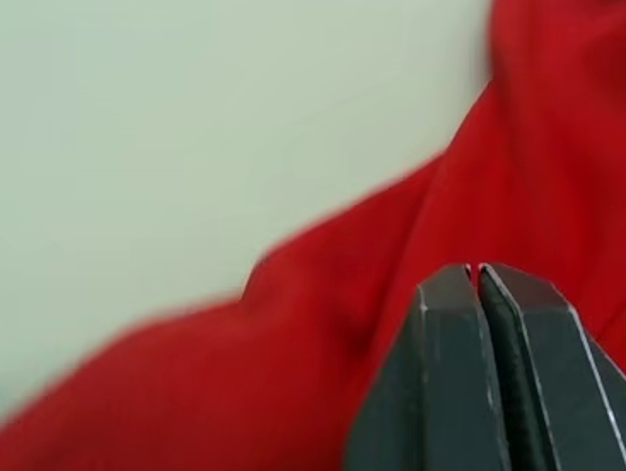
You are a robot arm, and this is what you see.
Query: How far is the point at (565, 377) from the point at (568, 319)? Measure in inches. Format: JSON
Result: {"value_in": 0.4}
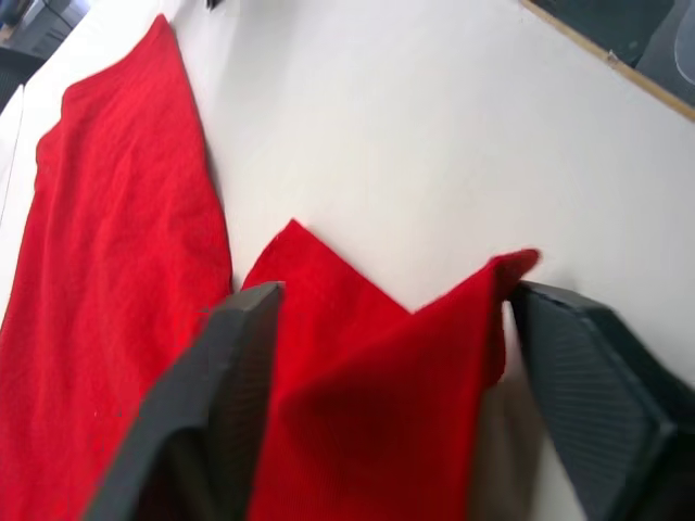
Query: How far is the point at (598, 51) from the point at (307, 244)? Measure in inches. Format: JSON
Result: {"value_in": 4.4}
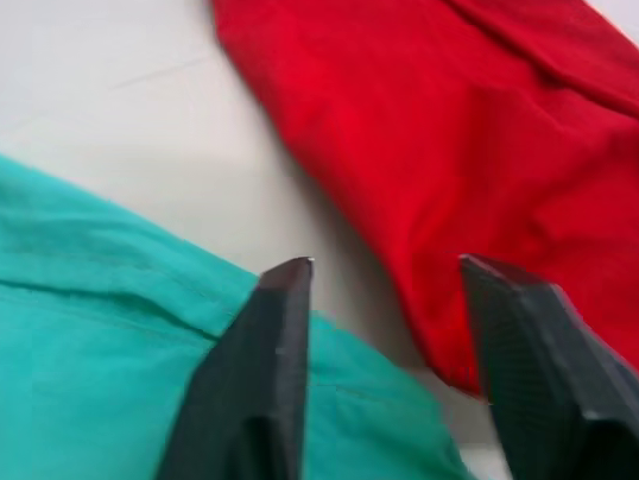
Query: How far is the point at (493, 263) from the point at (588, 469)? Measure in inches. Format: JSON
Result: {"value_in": 1.5}
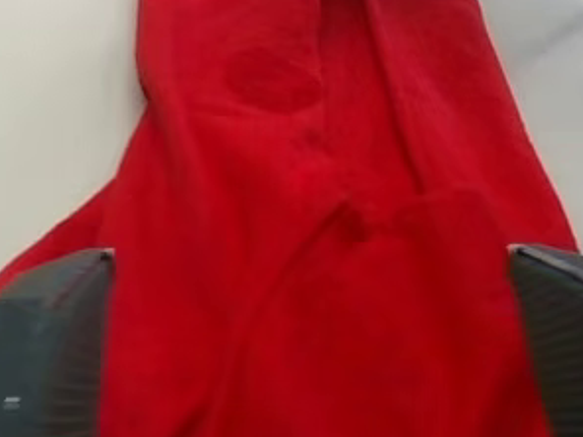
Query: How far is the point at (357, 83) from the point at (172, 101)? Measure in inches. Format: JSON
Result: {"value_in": 3.0}
